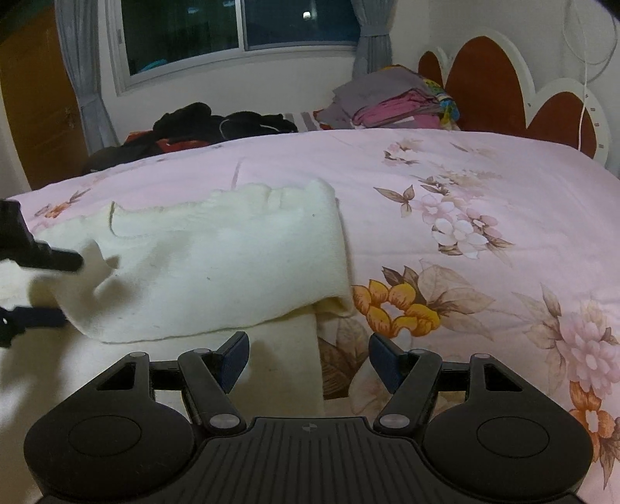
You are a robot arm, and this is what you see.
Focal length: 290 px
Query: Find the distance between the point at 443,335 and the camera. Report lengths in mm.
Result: 184 millimeters
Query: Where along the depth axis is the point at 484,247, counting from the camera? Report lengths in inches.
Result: 9.7 inches
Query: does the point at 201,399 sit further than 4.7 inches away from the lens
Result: nope
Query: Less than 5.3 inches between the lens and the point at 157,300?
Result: nope
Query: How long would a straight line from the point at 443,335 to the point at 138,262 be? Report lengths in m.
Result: 0.270 meters
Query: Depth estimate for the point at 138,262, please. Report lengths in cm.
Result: 24.4 centimeters
